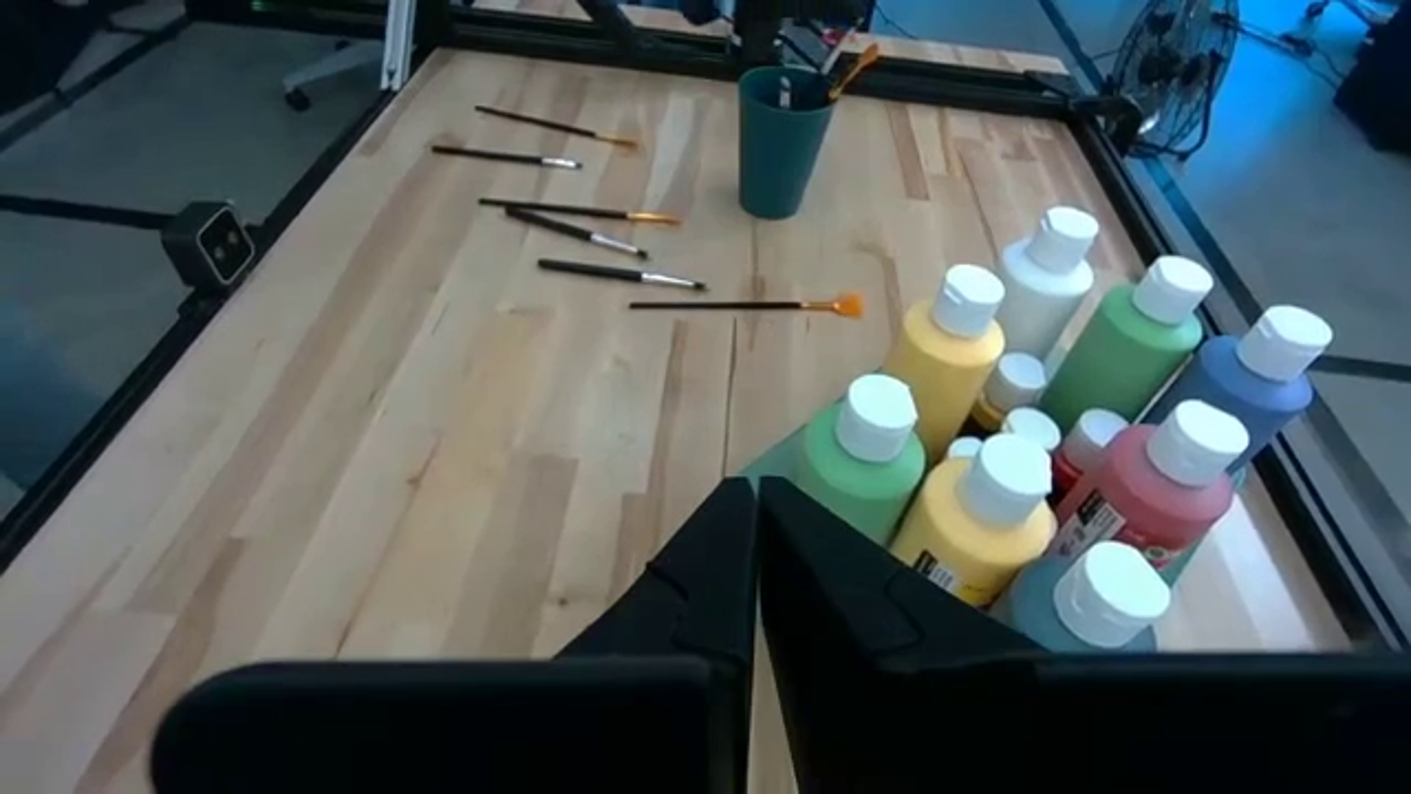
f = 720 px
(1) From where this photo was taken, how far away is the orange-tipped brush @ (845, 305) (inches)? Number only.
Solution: 21.9
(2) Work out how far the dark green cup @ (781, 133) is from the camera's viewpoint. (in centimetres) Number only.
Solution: 56.3
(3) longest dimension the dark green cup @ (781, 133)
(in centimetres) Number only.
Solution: 12.0
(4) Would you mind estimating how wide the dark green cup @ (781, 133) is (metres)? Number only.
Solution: 0.066
